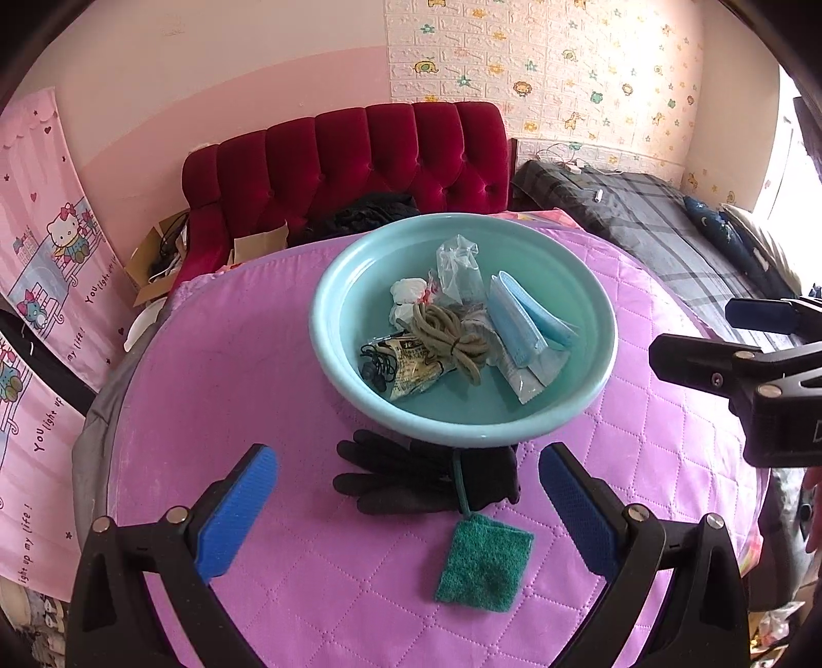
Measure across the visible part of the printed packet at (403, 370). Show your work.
Real span ≈ 7.4 cm
Edge pixels: (368, 343), (427, 388)
Apparent span = √((427 - 368)² + (388 - 343)²) = 74 px
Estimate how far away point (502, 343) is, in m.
0.289
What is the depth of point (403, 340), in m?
0.310
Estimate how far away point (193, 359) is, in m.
0.341
